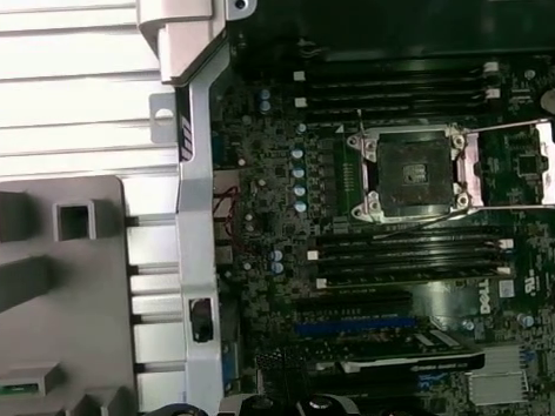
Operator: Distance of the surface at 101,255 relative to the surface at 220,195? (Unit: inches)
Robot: 4.6in
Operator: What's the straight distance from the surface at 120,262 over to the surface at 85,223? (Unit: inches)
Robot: 1.6in
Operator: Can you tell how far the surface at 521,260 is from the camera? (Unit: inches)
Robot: 14.9in
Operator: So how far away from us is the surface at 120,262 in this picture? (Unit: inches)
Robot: 14.6in
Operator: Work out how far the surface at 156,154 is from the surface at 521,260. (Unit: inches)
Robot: 11.9in
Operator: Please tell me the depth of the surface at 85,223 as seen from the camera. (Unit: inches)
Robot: 14.2in
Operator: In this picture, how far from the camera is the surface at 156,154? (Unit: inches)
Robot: 14.8in
